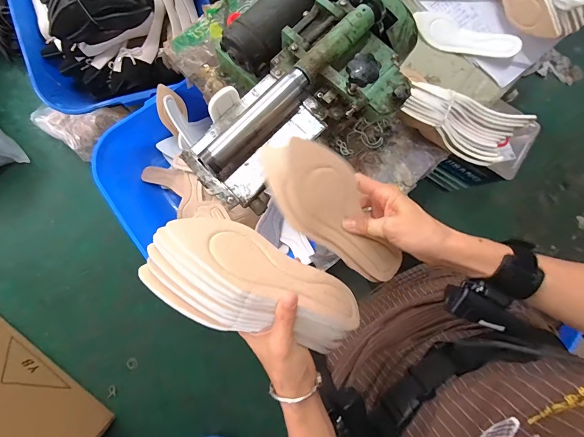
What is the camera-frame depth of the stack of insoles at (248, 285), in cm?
34.2
